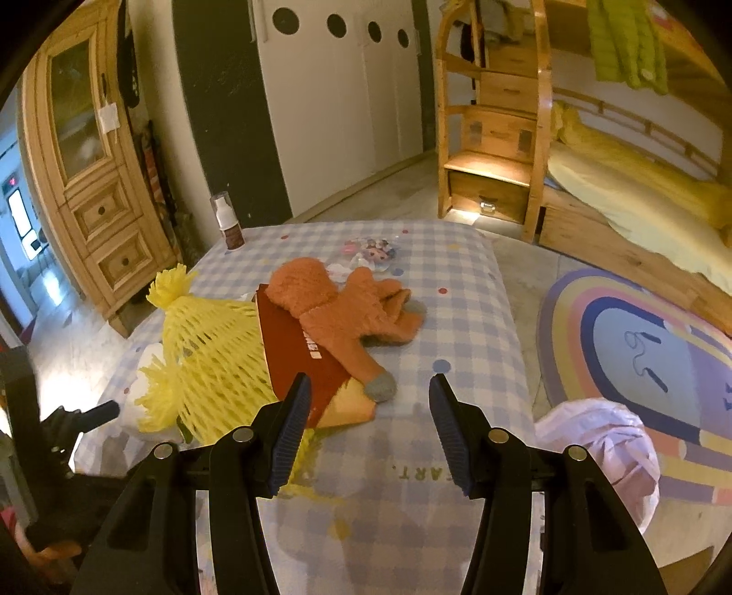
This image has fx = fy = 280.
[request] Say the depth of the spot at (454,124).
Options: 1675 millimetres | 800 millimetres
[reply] 1675 millimetres
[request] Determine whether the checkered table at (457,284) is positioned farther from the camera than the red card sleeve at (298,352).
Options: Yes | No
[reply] Yes
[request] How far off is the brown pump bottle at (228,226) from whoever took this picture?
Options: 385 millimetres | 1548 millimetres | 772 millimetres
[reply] 385 millimetres
